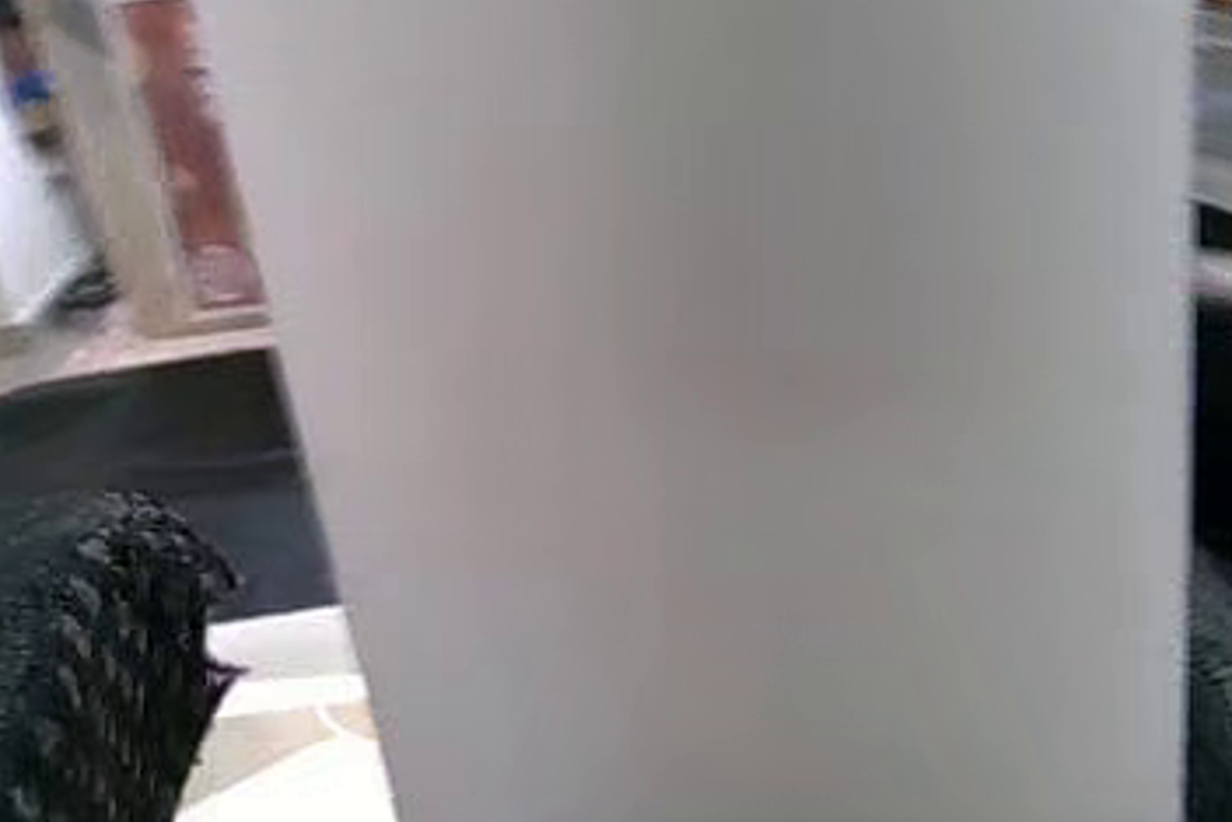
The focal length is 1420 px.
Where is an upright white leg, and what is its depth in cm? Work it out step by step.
Position in the image: (722, 452)
Edges: (320, 494), (1188, 494)
Span in pixels = 1188 - 320 = 868 px
Physical span ~ 3.6 cm
Distance from the camera = focal length * physical span / span in pixels = 1420 * 3.6 / 868 = 5.9 cm
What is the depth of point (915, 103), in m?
0.054
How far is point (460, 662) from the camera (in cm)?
6.1
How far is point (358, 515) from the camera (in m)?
0.061
